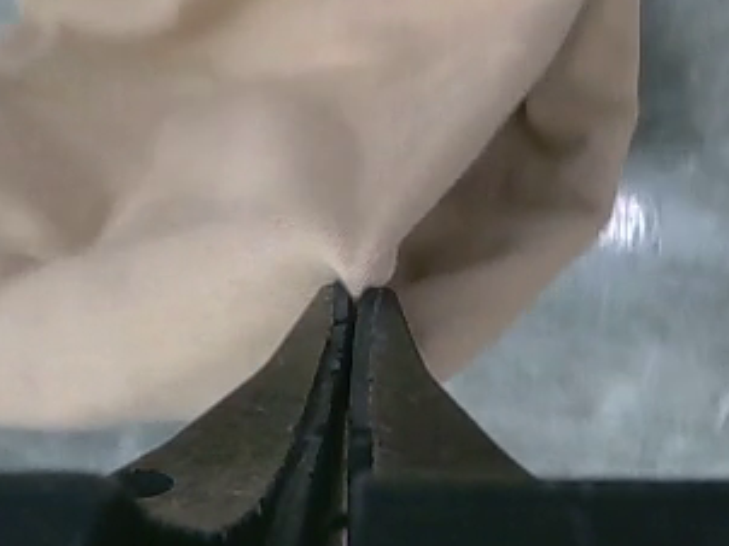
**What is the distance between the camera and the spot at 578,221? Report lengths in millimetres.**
Roughly 233 mm.

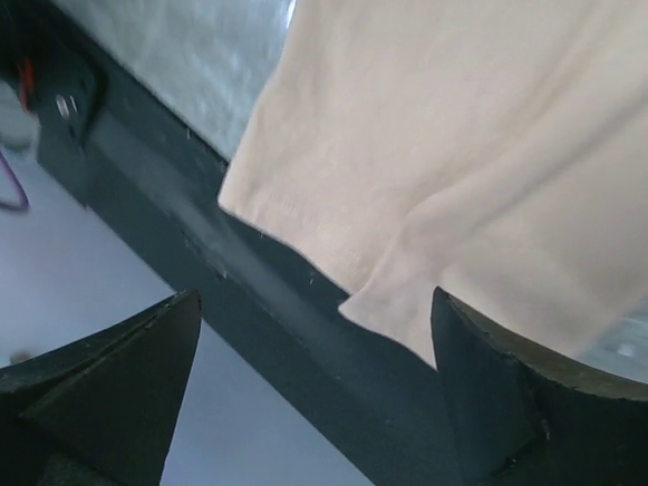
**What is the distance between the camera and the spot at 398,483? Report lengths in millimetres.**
Roughly 300 mm.

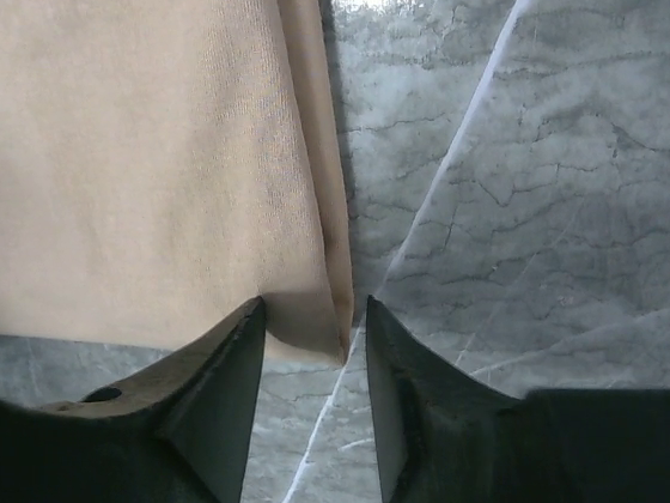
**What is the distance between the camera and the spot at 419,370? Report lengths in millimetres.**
Roughly 88 mm.

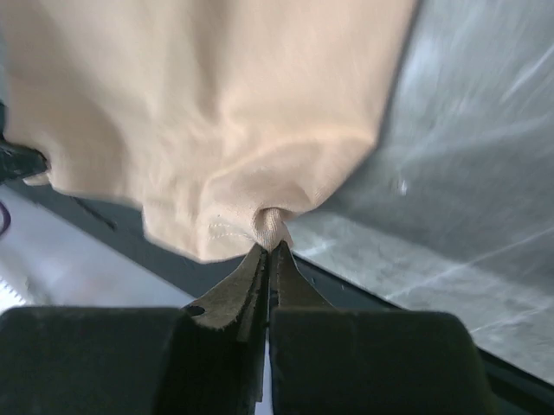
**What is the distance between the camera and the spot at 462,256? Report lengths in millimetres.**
Roughly 144 mm.

